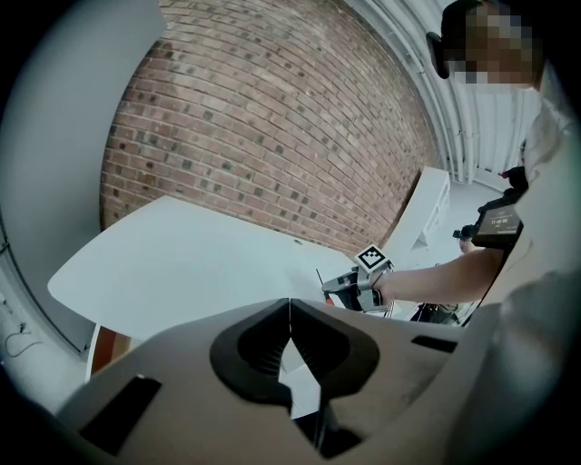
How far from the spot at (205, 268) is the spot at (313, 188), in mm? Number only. 690
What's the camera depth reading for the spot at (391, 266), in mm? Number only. 306
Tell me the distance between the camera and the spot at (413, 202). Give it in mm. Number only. 1081
